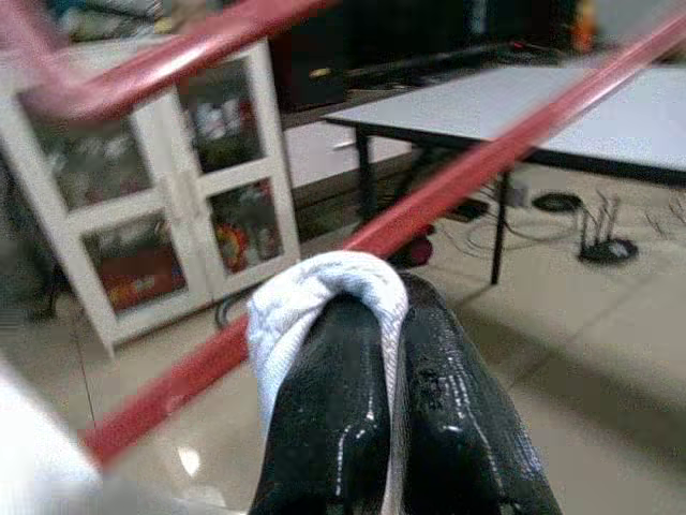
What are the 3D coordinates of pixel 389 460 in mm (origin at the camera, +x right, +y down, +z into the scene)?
(7, 32, 66)

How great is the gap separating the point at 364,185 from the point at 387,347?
35.54 inches

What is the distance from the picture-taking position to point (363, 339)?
0.222 ft

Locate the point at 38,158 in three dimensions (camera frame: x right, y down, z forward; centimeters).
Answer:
(-78.8, -24.2, 111.1)

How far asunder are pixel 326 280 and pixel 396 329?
0.055 feet

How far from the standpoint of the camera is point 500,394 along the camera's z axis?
62mm

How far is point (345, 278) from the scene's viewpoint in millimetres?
77

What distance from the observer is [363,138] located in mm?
920

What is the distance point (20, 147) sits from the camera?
1.083m

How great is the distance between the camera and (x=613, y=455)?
879 mm

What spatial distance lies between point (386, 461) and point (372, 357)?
0.047 ft

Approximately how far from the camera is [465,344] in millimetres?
68

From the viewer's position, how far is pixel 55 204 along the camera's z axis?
1162 millimetres

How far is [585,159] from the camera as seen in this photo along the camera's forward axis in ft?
1.768

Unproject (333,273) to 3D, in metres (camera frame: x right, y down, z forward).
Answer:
(-0.002, 0.004, 0.079)
